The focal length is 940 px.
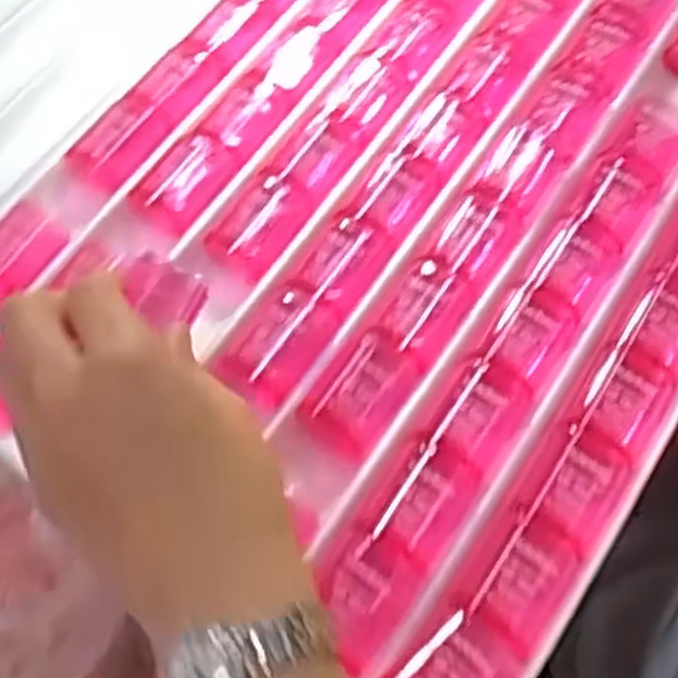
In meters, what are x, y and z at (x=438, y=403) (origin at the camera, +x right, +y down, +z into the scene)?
(0.039, 0.024, 0.375)

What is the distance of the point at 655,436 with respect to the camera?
14.84 inches

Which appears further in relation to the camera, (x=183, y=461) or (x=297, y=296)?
(x=297, y=296)

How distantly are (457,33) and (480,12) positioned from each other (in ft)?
0.06

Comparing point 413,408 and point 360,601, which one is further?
point 413,408

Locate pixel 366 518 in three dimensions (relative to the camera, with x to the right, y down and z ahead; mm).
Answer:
(9, 64, 353)

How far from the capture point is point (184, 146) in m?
0.43

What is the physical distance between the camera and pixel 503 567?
346 millimetres

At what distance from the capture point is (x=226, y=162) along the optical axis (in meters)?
0.43

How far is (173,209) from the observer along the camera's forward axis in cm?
42.9

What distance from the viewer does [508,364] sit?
38.1 cm

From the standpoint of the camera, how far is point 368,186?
427 mm

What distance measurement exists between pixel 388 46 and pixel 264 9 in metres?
0.07

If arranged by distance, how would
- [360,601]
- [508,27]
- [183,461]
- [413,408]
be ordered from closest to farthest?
[183,461] < [360,601] < [413,408] < [508,27]

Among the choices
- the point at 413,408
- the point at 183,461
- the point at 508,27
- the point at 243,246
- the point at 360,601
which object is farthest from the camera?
the point at 508,27

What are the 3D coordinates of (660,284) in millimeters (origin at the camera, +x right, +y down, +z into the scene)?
(134, -24, 398)

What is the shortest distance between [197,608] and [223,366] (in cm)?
12.9

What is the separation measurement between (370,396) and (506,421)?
0.177 feet

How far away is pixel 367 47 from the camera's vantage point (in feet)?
1.51

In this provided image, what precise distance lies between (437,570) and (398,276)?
4.77 inches

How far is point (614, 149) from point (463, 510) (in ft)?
0.61

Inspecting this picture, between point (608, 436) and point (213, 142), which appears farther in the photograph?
point (213, 142)

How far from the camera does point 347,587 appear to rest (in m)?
0.34
